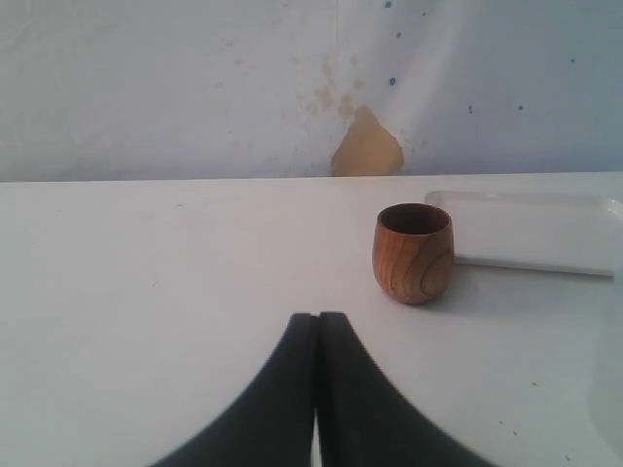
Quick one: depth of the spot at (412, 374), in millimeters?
around 368 mm

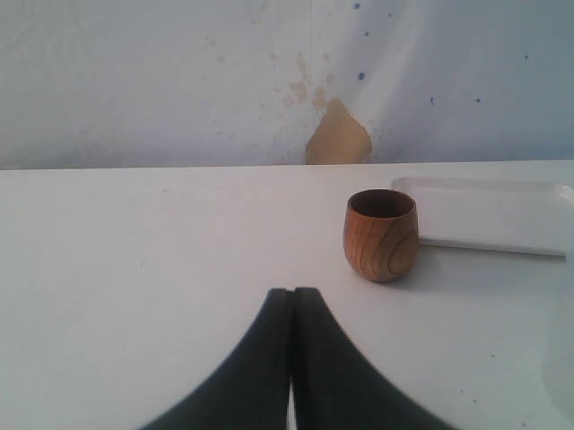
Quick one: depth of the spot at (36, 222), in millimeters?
around 578 mm

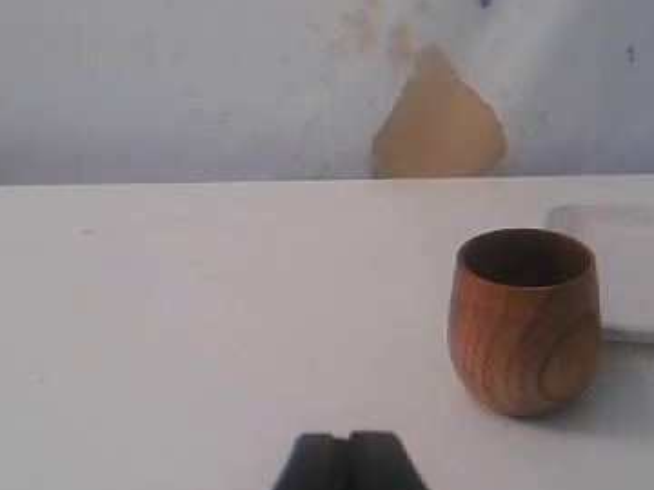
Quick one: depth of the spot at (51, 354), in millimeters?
around 521 mm

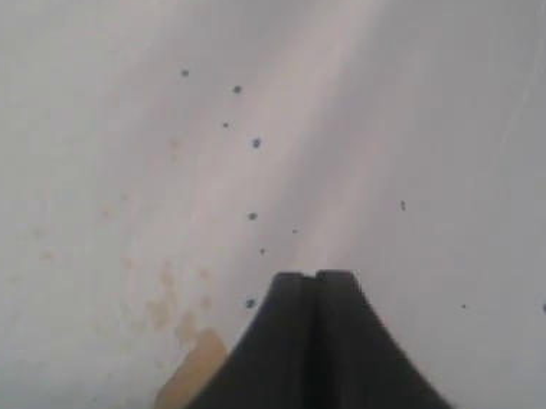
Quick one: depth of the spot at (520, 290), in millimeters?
around 845 mm

